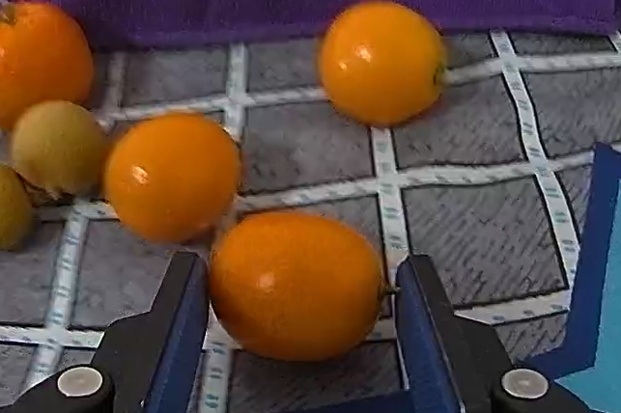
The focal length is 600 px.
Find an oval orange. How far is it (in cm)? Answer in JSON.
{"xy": [296, 284], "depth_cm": 10.5}
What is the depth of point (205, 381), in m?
0.117
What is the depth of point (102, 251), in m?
0.147
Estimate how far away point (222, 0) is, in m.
0.187
